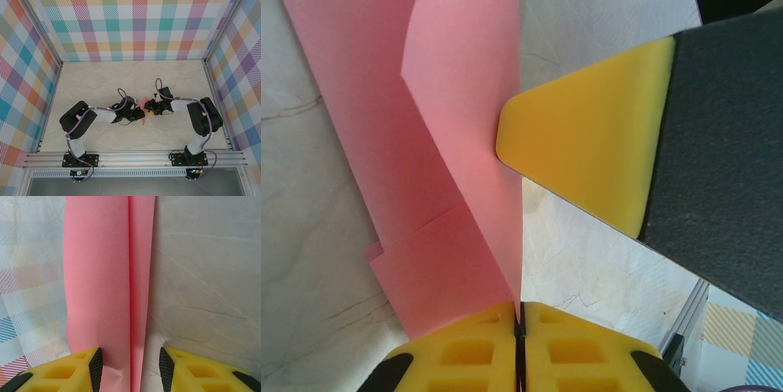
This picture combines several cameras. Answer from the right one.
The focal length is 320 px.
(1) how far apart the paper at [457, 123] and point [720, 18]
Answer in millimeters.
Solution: Roughly 99 mm.
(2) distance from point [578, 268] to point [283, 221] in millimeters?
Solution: Just about 142 mm.
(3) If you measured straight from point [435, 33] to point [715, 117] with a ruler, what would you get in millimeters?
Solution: Straight line: 72 mm.
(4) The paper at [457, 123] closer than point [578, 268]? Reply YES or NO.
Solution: YES
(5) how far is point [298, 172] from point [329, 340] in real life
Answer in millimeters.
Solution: ~42 mm
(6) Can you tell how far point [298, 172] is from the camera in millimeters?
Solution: Depth: 69 mm.
